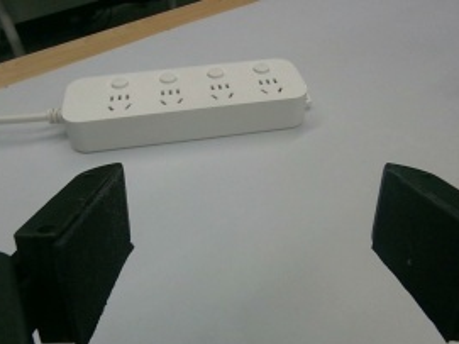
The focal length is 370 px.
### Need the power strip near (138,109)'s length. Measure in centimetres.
around 20.0 centimetres

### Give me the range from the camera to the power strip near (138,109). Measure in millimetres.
around 297 millimetres

